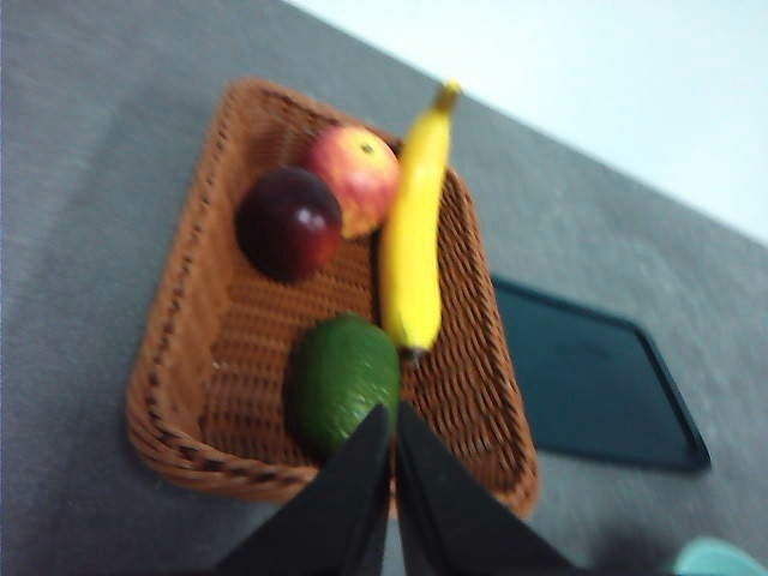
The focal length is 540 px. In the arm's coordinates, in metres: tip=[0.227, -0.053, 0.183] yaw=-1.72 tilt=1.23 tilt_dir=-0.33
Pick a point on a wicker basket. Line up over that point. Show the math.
Wicker basket: pixel (180, 347)
Going straight down, the gripper lands: below the picture
Error right in the picture: about -0.050 m
Error up in the picture: about 0.083 m
Picture right, in the arm's axes = (cos(yaw), sin(yaw)) = (cos(-1.72), sin(-1.72)) = (-0.149, -0.989)
Picture up, in the arm's axes = (-sin(yaw), cos(yaw)) = (0.989, -0.149)
Move = error right * picture right + error up * picture up = -0.050 * (-0.149, -0.989) + 0.083 * (0.989, -0.149) = (0.090, 0.037) m
Goal = tip + move = (0.227, -0.053) + (0.090, 0.037) = (0.317, -0.016) m
Distance to move = sqrt(0.090^2 + 0.037^2) = 0.097 m
Already lined up (within 0.02 m)? 0.097 >= 0.02, so no
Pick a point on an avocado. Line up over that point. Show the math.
Avocado: pixel (342, 382)
Going straight down, the gripper lands: below the picture
Error right in the picture: about 0.025 m
Error up in the picture: about 0.093 m
Picture right, in the arm's axes = (cos(yaw), sin(yaw)) = (cos(-1.72), sin(-1.72)) = (-0.149, -0.989)
Picture up, in the arm's axes = (-sin(yaw), cos(yaw)) = (0.989, -0.149)
Move = error right * picture right + error up * picture up = 0.025 * (-0.149, -0.989) + 0.093 * (0.989, -0.149) = (0.088, -0.039) m
Goal = tip + move = (0.227, -0.053) + (0.088, -0.039) = (0.315, -0.092) m
Distance to move = sqrt(0.088^2 + (-0.039)^2) = 0.096 m
Already lined up (within 0.02 m)? 0.096 >= 0.02, so no
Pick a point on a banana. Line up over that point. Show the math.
Banana: pixel (414, 228)
Going straight down, the gripper lands: below the picture
Error right in the picture: about 0.067 m
Error up in the picture: about 0.236 m
Picture right, in the arm's axes = (cos(yaw), sin(yaw)) = (cos(-1.72), sin(-1.72)) = (-0.149, -0.989)
Picture up, in the arm's axes = (-sin(yaw), cos(yaw)) = (0.989, -0.149)
Move = error right * picture right + error up * picture up = 0.067 * (-0.149, -0.989) + 0.236 * (0.989, -0.149) = (0.223, -0.101) m
Goal = tip + move = (0.227, -0.053) + (0.223, -0.101) = (0.450, -0.154) m
Distance to move = sqrt(0.223^2 + (-0.101)^2) = 0.245 m
Already lined up (within 0.02 m)? 0.245 >= 0.02, so no
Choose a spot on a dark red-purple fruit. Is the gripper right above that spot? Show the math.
Dark red-purple fruit: pixel (288, 222)
Going straight down, the gripper lands: below the picture
Error right in the picture: about -0.019 m
Error up in the picture: about 0.182 m
Picture right, in the arm's axes = (cos(yaw), sin(yaw)) = (cos(-1.72), sin(-1.72)) = (-0.149, -0.989)
Picture up, in the arm's axes = (-sin(yaw), cos(yaw)) = (0.989, -0.149)
Move = error right * picture right + error up * picture up = -0.019 * (-0.149, -0.989) + 0.182 * (0.989, -0.149) = (0.183, -0.008) m
Goal = tip + move = (0.227, -0.053) + (0.183, -0.008) = (0.410, -0.061) m
Distance to move = sqrt(0.183^2 + (-0.008)^2) = 0.183 m
Lined up (within 0.02 m)? 0.183 >= 0.02, so no
